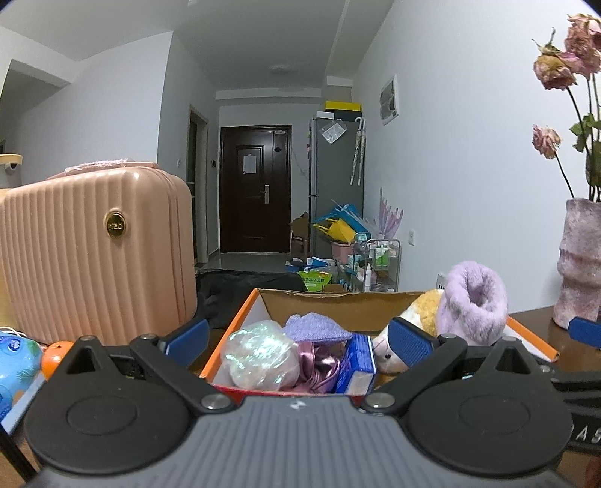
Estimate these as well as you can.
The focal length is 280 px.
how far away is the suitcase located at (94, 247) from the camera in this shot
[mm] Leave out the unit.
245
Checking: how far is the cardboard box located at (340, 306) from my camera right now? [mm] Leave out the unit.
399
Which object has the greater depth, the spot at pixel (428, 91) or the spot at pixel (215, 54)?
spot at pixel (215, 54)
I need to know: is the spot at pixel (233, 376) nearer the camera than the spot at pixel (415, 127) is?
yep
